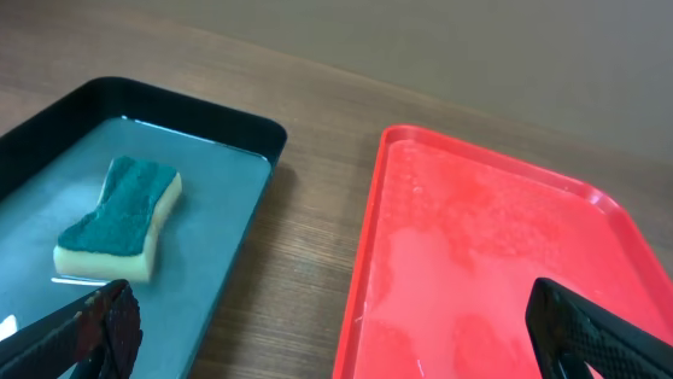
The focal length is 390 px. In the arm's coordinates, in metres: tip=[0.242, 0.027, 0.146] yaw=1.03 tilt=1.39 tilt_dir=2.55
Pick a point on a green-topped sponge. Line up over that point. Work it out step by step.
Green-topped sponge: pixel (106, 246)
Where the gripper would land: below the image
Offset right in the image ≈ -0.108 m
Offset up in the image ≈ 0.102 m
Image right, in the arm's axes = (cos(yaw), sin(yaw)) = (cos(1.03), sin(1.03)) = (0.515, 0.857)
Image up, in the arm's axes = (-sin(yaw), cos(yaw)) = (-0.857, 0.515)
Move = offset right · image right + offset up · image up = -0.108 · (0.515, 0.857) + 0.102 · (-0.857, 0.515) = (-0.143, -0.040) m
Target = tip + move = (0.242, 0.027) + (-0.143, -0.040) = (0.099, -0.013) m
Length of the move = √((-0.143)² + (-0.040)²) = 0.148 m
Already lined up (within 0.02 m)? 0.148 ≥ 0.02, so no
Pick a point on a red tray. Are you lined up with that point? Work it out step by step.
Red tray: pixel (481, 223)
Where the gripper would land: below the image
Offset right in the image ≈ 0.194 m
Offset up in the image ≈ 0.219 m
Image right, in the arm's axes = (cos(yaw), sin(yaw)) = (cos(1.03), sin(1.03)) = (0.515, 0.857)
Image up, in the arm's axes = (-sin(yaw), cos(yaw)) = (-0.857, 0.515)
Move = offset right · image right + offset up · image up = 0.194 · (0.515, 0.857) + 0.219 · (-0.857, 0.515) = (-0.088, 0.279) m
Target = tip + move = (0.242, 0.027) + (-0.088, 0.279) = (0.154, 0.306) m
Length of the move = √((-0.088)² + 0.279²) = 0.293 m
Lined up (within 0.02 m)? 0.293 ≥ 0.02, so no
